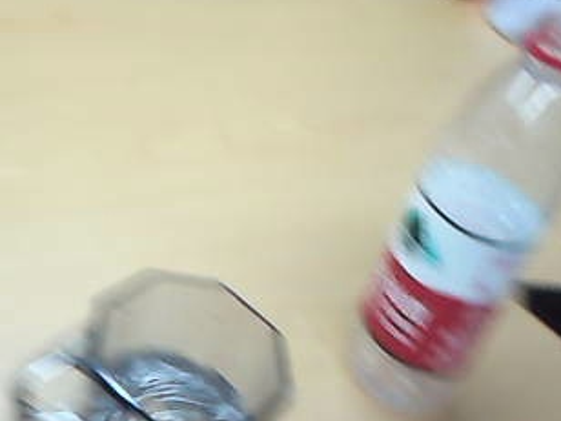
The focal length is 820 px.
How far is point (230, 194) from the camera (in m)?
0.608
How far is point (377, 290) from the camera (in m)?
0.470
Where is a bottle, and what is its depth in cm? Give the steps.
Position in the image: (490, 184)
Edge pixels: (419, 175), (537, 239)
Size in the image = √((537 − 419)² + (239 − 175)²) = 134 px
True size ≈ 6.6 cm
Distance from the camera = focal length × true size ÷ size in the image = 820 × 6.6 ÷ 134 = 40.4 cm
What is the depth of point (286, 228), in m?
0.590
